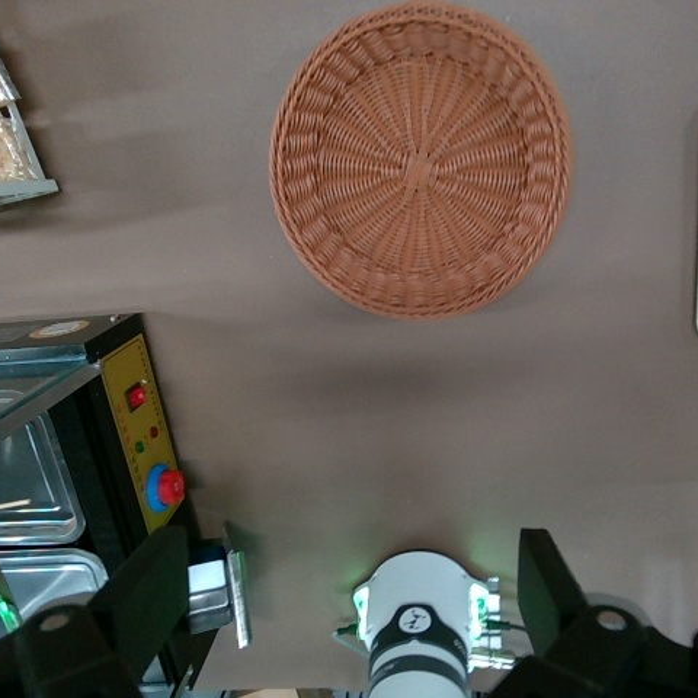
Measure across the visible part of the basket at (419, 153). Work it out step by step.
Physical size ≈ 29.0 cm
Opposite edges: (271, 159), (570, 159)
Size in the image = 570 - 271 = 299 px
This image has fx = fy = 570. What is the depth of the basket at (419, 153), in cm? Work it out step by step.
Distance = focal length · physical size / size in the image = 570 · 29.0 / 299 = 55.3 cm
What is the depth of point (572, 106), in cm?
57.0
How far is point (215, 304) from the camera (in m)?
0.671
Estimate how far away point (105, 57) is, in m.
0.583
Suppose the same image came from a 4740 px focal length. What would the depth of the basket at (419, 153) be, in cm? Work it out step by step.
Distance = focal length · physical size / size in the image = 4740 · 29.0 / 299 = 459.7 cm
